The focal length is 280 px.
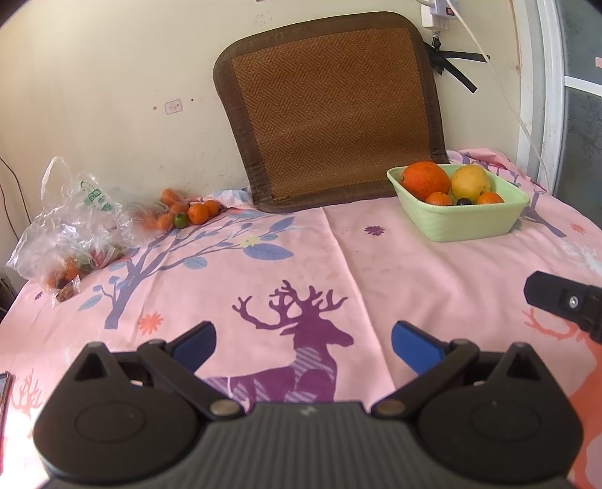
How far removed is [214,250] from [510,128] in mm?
678

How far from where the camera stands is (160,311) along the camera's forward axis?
0.274 meters

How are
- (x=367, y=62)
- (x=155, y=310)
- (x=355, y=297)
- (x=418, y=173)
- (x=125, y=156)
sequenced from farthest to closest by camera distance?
(x=125, y=156)
(x=367, y=62)
(x=418, y=173)
(x=155, y=310)
(x=355, y=297)

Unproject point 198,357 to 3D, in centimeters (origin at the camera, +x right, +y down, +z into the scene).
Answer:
(-4.7, 4.3, 10.9)

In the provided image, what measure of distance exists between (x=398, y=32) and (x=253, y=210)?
1.387 feet

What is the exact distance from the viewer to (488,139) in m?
0.494

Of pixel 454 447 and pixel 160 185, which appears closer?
pixel 454 447

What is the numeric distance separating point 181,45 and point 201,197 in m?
0.307

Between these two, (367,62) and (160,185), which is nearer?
(367,62)

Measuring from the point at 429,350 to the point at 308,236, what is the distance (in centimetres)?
27.4

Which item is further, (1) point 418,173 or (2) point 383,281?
(1) point 418,173

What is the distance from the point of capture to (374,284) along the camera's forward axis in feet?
0.875

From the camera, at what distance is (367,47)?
373mm

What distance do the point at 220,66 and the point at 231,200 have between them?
24.7cm

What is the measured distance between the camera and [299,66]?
0.390 meters

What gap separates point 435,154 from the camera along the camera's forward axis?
48.8cm

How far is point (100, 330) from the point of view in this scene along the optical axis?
254mm

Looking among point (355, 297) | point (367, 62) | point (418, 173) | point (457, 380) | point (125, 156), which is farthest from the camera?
point (125, 156)

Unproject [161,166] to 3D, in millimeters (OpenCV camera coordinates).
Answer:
(-286, -178, 475)

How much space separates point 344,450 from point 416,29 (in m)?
0.582

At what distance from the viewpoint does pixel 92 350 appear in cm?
7.4

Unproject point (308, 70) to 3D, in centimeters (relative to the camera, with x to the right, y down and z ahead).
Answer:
(0.2, -31.5, 39.6)

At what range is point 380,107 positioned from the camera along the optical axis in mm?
436
